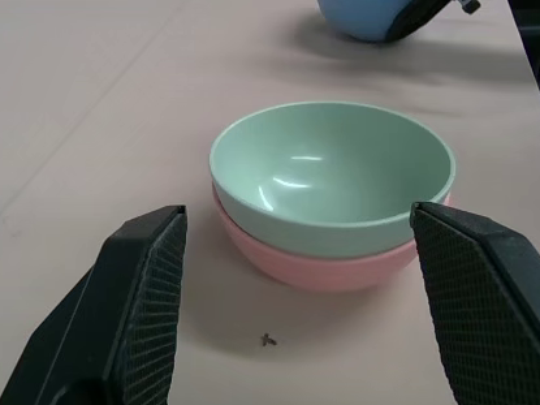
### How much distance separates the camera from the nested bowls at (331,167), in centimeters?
Maybe 34.2 cm.

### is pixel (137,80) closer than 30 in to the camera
Yes

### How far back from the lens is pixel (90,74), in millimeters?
I'd say 498 mm.

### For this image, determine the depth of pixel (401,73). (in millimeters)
Depth: 463 mm.

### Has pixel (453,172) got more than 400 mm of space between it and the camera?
No

